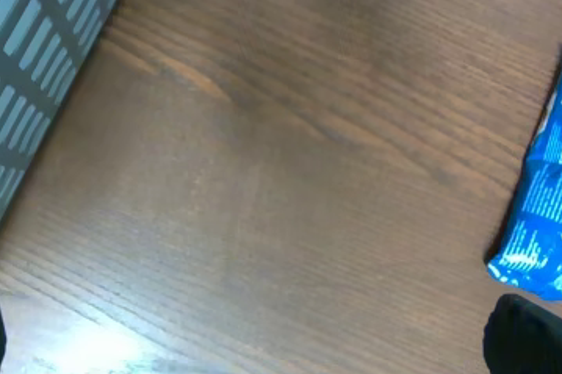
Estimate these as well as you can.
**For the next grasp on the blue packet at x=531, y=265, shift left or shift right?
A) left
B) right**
B

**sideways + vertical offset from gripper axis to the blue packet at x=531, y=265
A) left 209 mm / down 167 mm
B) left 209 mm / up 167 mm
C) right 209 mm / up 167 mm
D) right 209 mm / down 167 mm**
D

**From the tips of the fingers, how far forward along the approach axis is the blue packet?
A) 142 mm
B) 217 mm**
B

